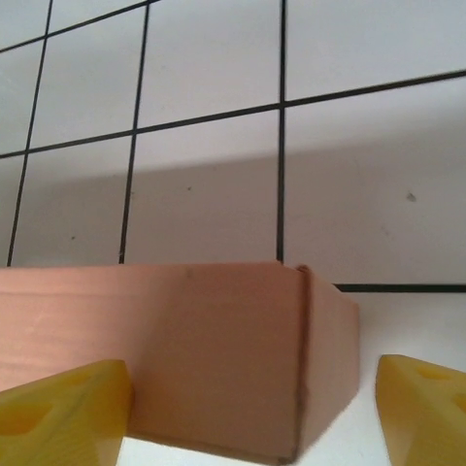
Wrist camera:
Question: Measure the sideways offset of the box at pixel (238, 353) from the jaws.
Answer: 0.3 cm to the left

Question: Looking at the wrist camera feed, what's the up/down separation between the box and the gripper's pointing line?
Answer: 1.2 cm up

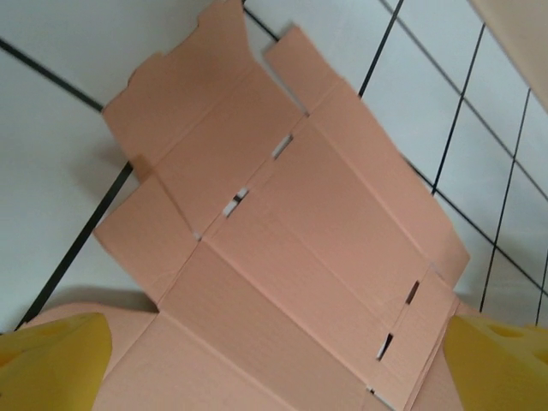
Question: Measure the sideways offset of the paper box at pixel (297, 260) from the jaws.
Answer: 1.3 cm to the right

